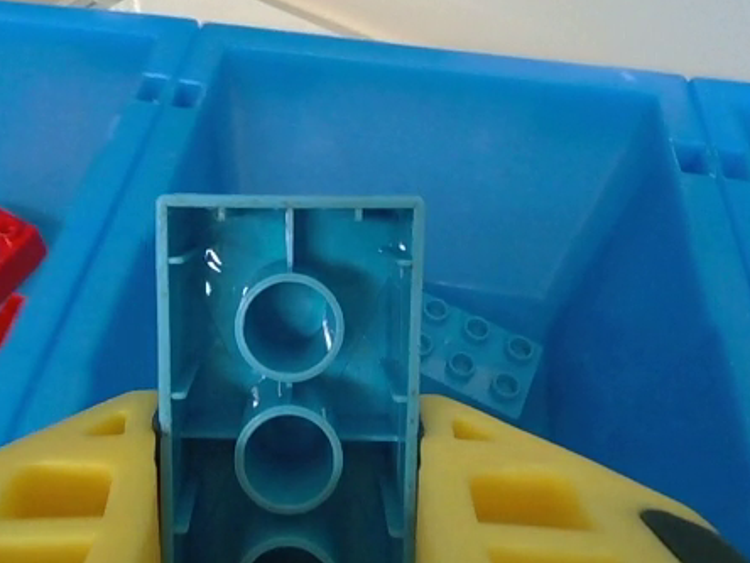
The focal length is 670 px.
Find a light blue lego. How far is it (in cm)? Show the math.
Pixel: (291, 295)
Edges: (158, 396), (417, 400)
Apparent size = sqrt((417 - 158)^2 + (400 - 396)^2) = 259 px
Physical size ≈ 3.0 cm
Depth = focal length * physical size / apparent size = 670 * 3.0 / 259 = 7.8 cm
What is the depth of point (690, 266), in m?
0.160
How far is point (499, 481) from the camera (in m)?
0.070
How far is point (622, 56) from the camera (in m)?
0.333
